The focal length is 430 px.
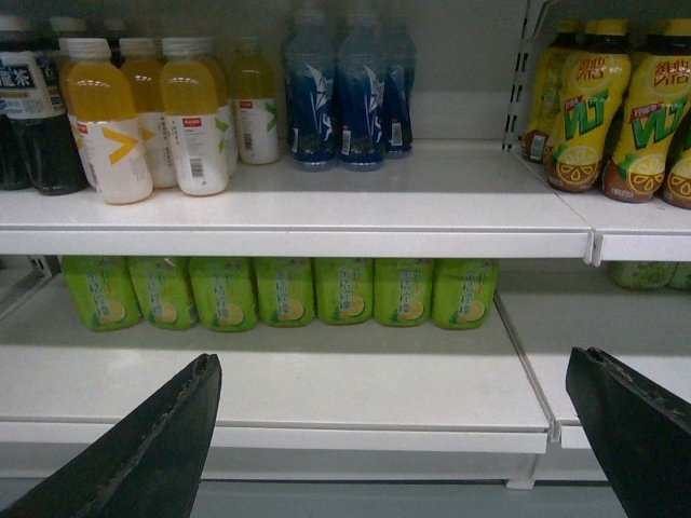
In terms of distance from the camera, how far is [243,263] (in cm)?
66.2

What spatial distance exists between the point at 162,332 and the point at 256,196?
1.057ft

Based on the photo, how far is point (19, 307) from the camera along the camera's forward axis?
0.796 m

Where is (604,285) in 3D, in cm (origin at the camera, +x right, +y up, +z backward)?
(48.7, -3.5, -83.6)

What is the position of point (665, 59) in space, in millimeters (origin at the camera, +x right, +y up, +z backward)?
(338, 225, -467)

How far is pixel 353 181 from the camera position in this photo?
608mm

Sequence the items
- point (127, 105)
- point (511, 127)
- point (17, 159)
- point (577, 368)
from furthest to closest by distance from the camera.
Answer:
1. point (511, 127)
2. point (17, 159)
3. point (127, 105)
4. point (577, 368)

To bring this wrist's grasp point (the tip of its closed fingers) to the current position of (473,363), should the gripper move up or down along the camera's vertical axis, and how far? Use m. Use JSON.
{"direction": "down", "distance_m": 0.124}

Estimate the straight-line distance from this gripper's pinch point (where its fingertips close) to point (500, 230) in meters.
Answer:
0.410

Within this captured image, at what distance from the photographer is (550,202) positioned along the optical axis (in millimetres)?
540

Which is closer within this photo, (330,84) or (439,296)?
(330,84)

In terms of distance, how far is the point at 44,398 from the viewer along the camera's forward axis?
60.8cm

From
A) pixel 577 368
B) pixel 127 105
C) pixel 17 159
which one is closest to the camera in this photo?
pixel 577 368

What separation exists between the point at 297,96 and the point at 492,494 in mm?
664

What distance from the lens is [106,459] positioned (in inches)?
2.62

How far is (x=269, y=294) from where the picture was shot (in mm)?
688

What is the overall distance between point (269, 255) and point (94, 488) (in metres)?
0.428

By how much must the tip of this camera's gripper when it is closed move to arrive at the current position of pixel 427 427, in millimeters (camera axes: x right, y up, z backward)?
(89, -191, -471)

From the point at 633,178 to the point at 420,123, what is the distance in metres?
0.345

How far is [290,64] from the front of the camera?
595mm

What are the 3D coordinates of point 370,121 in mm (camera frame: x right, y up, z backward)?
(25, 209, -618)

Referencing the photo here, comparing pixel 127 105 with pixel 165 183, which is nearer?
pixel 127 105

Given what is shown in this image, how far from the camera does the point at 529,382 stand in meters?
0.630

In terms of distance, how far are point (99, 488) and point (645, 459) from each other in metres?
0.091

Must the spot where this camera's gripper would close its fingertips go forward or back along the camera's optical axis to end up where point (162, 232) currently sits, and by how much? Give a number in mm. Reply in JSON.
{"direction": "forward", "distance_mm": 374}

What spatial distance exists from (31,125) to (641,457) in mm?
655
